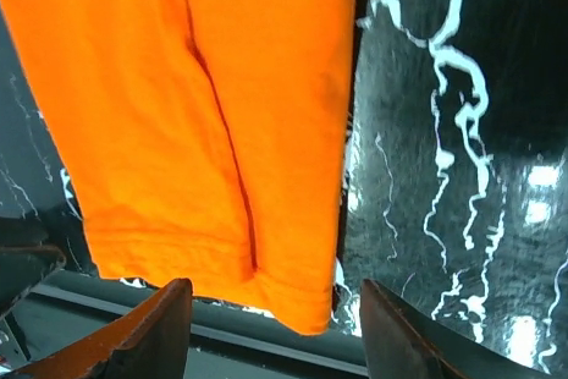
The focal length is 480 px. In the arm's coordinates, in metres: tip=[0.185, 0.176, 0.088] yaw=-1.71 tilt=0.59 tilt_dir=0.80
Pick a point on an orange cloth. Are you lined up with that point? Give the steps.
Orange cloth: pixel (186, 53)
Where the gripper would land: (362, 191)
Error right in the picture ≈ -0.079 m
Error up in the picture ≈ 0.054 m
Picture right, in the arm's axes = (cos(yaw), sin(yaw)) = (cos(-1.71), sin(-1.71)) = (-0.139, -0.990)
Picture up, in the arm's axes = (-sin(yaw), cos(yaw)) = (0.990, -0.139)
Move = error right · picture right + error up · picture up = -0.079 · (-0.139, -0.990) + 0.054 · (0.990, -0.139) = (0.064, 0.071) m
New position = tip + move = (0.185, 0.176) + (0.064, 0.071) = (0.249, 0.247) m
Distance to move = √(0.064² + 0.071²) = 0.096 m
Lined up (within 0.02 m)? 0.096 ≥ 0.02, so no
